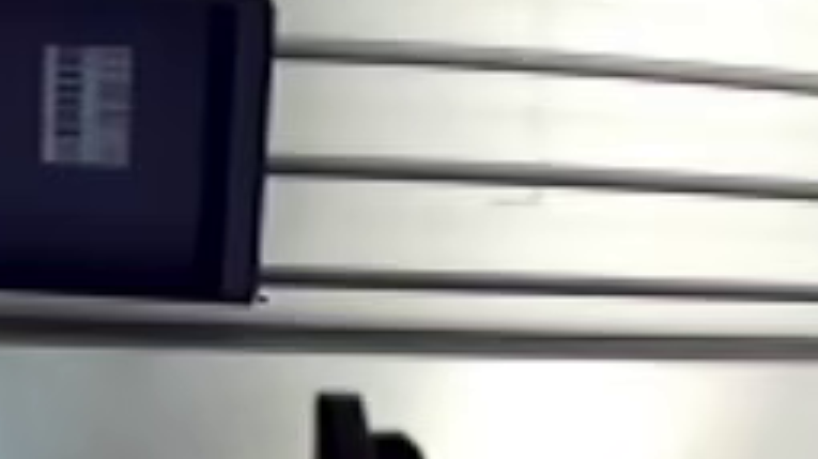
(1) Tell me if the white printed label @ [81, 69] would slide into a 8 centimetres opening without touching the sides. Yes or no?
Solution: yes
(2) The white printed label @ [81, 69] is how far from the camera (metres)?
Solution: 0.500 metres
